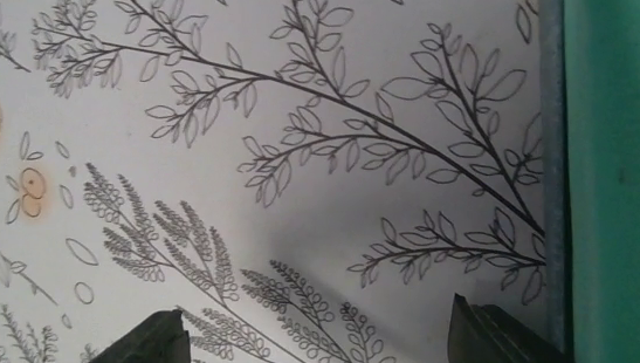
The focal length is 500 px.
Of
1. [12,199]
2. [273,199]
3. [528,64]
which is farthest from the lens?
[12,199]

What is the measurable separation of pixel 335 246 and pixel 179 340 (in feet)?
0.115

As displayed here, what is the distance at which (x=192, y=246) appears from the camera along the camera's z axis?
0.118m

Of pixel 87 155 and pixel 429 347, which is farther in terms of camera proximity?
pixel 87 155

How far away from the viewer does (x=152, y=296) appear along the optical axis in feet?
0.412

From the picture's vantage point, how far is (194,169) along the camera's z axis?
114mm

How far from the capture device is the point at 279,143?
0.346 feet

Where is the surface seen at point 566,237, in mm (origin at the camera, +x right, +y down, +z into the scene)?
(43, 10, 89)

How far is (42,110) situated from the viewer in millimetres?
128

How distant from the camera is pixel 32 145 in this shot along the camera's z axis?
5.16 inches

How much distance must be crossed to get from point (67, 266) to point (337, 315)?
76 millimetres

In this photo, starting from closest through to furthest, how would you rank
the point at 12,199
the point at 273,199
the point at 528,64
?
the point at 528,64
the point at 273,199
the point at 12,199

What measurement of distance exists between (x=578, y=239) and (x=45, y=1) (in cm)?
13.0

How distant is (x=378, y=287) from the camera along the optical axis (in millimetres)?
103

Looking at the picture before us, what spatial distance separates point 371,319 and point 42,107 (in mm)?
97

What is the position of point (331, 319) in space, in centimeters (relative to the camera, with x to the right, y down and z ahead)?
(0.2, 2.9, 10.9)

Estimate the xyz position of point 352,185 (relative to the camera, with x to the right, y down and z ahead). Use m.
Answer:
(0.007, 0.001, 0.101)

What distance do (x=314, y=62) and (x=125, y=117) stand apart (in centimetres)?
5.0

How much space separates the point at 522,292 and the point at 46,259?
120 mm

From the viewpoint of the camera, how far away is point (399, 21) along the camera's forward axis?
9.2 cm

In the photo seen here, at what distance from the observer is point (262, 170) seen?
108mm

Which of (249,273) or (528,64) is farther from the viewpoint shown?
(249,273)

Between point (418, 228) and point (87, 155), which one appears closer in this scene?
point (418, 228)
